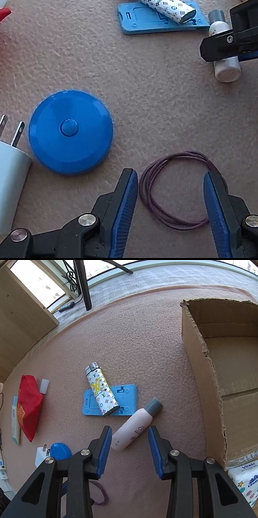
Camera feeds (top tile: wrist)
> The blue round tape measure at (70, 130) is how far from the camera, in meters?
About 0.128 meters.
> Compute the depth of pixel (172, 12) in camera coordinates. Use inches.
About 6.6 inches.
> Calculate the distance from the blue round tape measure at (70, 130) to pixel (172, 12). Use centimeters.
About 12.0 centimeters.
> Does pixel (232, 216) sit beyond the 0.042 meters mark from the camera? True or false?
True.
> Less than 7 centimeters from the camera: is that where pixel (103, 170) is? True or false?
False.
